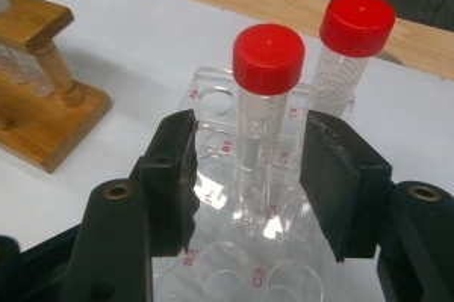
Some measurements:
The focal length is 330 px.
Input: width of the red cap @ (268, 46) (centimetres)? Round it. Spell it out.
Output: two centimetres
Input: Need the farther of the wooden rack @ (49, 123) and the red cap @ (268, 46) from the camera.
Output: the wooden rack
